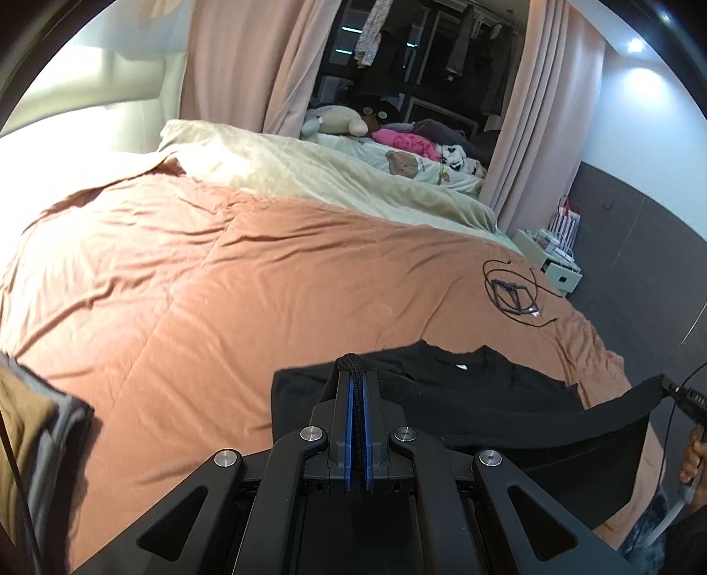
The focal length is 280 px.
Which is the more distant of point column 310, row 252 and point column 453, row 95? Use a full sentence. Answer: Of the pair point column 310, row 252 and point column 453, row 95, the one farther out is point column 453, row 95.
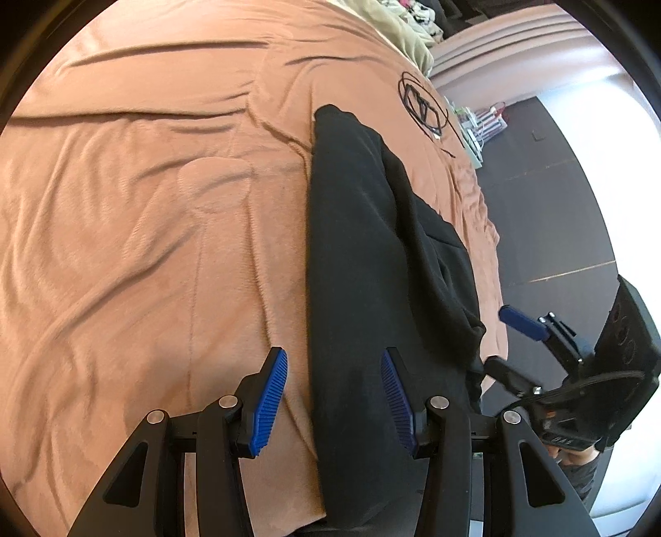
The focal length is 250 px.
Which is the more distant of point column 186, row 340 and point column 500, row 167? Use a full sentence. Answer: Of the pair point column 186, row 340 and point column 500, row 167, the one farther out is point column 500, row 167.
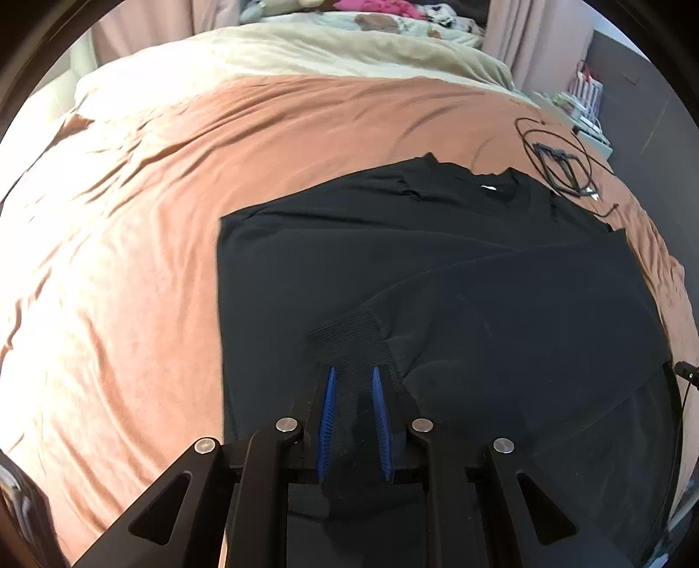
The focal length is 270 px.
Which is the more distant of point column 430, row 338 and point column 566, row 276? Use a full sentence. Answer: Of the pair point column 430, row 338 and point column 566, row 276, the one farther out is point column 566, row 276.
